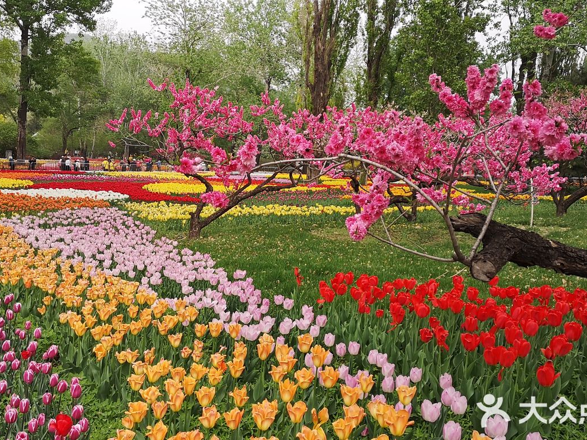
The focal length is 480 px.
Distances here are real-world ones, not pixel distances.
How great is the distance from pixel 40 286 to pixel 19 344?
2.81 feet

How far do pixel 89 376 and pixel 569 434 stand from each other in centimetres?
276

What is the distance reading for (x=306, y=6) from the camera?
1768cm

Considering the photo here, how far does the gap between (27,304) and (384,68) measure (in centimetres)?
2609

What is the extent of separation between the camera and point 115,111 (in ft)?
158

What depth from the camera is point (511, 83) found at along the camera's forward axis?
356 cm

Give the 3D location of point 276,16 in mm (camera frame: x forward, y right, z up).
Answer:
(42420, -1545, 18041)

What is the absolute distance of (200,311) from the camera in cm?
393

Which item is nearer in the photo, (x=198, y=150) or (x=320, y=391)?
(x=320, y=391)

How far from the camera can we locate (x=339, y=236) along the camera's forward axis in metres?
10.2

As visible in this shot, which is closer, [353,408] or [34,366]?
[353,408]

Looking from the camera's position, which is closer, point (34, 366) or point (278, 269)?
point (34, 366)

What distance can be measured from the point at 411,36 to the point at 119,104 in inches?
1098

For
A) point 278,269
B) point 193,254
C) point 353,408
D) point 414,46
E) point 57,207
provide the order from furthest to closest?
point 414,46, point 57,207, point 193,254, point 278,269, point 353,408

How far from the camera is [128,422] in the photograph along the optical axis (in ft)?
6.24

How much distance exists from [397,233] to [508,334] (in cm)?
785

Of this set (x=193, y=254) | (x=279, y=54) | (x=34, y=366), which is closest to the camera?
(x=34, y=366)

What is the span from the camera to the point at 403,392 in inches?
84.5

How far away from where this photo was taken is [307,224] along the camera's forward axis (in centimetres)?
1137

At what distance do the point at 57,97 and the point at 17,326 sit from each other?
102 feet

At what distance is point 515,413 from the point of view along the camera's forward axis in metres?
2.55

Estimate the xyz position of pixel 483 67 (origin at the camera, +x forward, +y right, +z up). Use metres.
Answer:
(34.57, 13.36, 10.76)

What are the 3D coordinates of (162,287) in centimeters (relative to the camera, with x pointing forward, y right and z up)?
(477, -133, -69)
